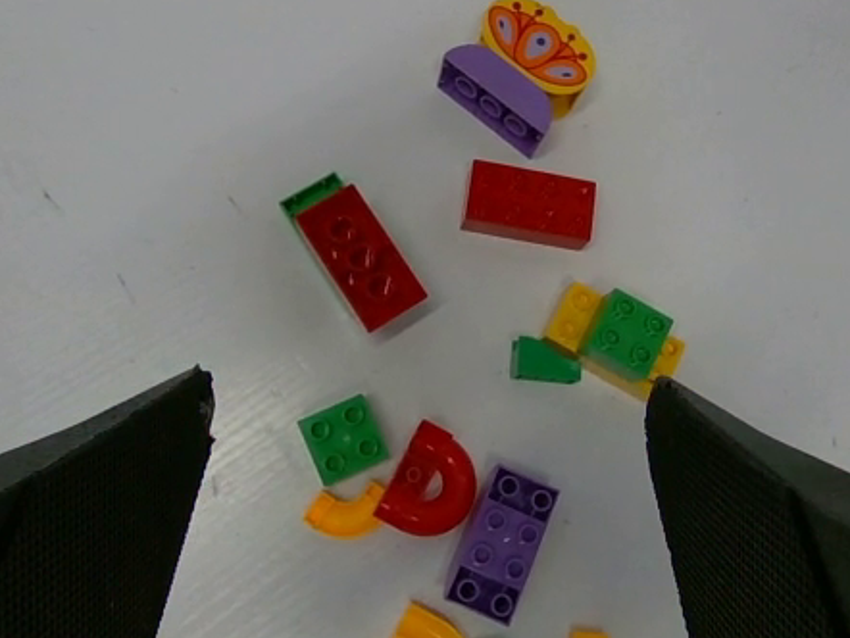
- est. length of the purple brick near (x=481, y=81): 61 millimeters
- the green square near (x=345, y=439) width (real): 30 millimeters
